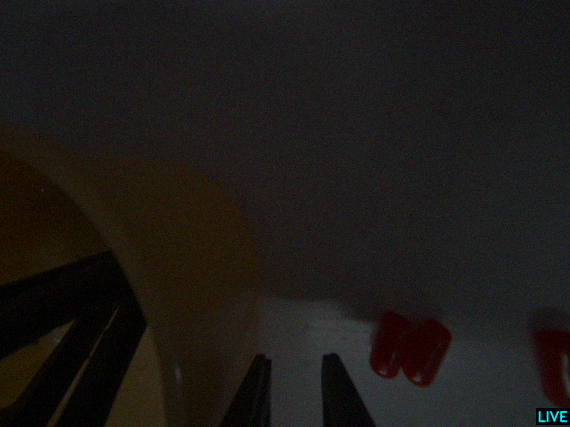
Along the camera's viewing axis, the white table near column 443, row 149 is 9 cm out.
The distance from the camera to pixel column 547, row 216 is 8 cm.
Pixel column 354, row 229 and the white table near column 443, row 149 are 4 cm apart.
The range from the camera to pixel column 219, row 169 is 12 cm.
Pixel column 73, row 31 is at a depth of 13 cm.
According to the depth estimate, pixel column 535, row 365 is 9 cm from the camera.
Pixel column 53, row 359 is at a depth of 9 cm.
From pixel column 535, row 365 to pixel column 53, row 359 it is 17 cm.
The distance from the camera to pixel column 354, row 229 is 10 cm.
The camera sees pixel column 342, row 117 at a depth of 10 cm.
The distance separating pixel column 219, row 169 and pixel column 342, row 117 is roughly 6 cm.
